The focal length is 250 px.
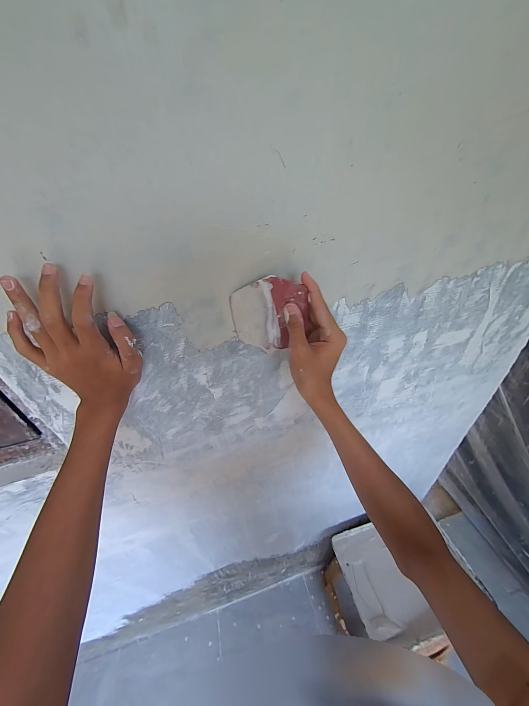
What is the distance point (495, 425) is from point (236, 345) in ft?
3.131

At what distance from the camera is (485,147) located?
28.0 centimetres

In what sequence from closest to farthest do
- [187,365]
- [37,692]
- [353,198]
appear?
[37,692] < [353,198] < [187,365]

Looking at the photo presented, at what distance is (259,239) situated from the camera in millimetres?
276

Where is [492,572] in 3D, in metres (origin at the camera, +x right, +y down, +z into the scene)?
(0.964, 0.928, 1.045)

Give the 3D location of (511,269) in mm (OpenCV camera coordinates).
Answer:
(393, -133, 392)

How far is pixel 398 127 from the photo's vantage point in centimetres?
25.1

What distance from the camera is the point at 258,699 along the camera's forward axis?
2.820 ft

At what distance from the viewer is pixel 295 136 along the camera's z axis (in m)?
0.233

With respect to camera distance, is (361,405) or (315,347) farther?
(361,405)

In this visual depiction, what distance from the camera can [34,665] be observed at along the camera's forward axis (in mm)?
170

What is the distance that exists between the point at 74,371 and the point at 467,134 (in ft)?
1.629

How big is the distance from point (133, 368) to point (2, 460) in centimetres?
30.2

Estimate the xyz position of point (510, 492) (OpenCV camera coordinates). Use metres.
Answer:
(0.854, 0.486, 0.857)

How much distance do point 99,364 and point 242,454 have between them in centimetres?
32.0

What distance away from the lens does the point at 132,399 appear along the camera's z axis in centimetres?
34.6

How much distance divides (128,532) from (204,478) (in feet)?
0.757

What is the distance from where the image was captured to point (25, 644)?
173mm

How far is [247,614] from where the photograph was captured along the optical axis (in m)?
1.022

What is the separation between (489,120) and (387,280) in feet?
0.600

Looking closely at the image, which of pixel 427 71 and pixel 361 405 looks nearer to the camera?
pixel 427 71

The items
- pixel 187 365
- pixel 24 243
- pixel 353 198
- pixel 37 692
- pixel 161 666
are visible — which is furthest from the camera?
pixel 161 666

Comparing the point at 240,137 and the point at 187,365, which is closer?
the point at 240,137
